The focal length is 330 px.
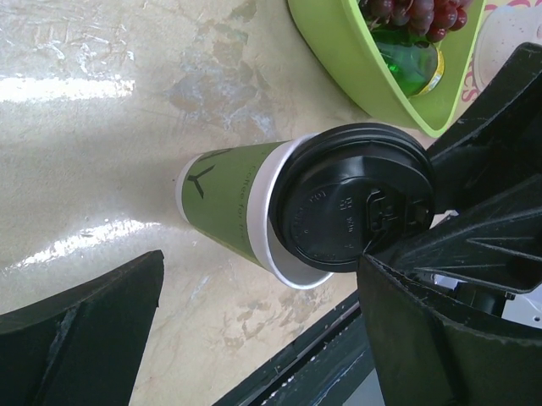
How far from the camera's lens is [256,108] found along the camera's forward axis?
285 millimetres

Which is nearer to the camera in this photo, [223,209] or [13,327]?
[13,327]

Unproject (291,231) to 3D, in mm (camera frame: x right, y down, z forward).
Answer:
(7, 12, 161)

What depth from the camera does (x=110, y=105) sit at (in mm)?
203

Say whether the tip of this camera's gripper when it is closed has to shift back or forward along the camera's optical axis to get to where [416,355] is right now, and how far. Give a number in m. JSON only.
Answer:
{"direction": "back", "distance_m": 0.062}

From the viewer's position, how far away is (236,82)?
0.876ft

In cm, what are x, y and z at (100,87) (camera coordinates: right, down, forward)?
(-10.7, -7.2, 19.8)

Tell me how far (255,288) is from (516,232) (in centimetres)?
21.9

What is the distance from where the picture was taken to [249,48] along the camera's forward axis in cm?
27.1

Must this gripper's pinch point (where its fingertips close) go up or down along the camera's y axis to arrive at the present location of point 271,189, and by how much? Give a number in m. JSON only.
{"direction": "up", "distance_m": 0.032}

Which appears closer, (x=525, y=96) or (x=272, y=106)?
(x=525, y=96)

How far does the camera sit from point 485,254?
16.5cm

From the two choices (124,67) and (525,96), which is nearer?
(525,96)

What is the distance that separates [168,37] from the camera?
0.22 metres

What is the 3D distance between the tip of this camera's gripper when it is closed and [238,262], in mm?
152

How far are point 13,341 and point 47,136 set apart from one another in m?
0.16

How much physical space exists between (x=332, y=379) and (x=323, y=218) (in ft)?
1.18

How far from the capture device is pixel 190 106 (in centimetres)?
24.2

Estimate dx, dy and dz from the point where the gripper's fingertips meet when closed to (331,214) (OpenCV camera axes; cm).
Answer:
(3.5, -2.0, 1.2)

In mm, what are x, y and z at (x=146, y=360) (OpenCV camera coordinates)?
(-97, 116, 245)

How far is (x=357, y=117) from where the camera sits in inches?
15.67

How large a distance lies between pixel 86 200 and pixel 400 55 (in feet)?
1.05

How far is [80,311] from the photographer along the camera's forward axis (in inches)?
3.33

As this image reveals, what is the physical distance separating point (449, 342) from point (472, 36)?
1.564 feet

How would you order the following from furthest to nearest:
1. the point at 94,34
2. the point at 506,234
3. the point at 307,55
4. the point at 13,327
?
1. the point at 307,55
2. the point at 94,34
3. the point at 506,234
4. the point at 13,327

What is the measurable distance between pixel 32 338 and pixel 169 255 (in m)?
0.18

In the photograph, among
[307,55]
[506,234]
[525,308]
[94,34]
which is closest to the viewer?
[506,234]
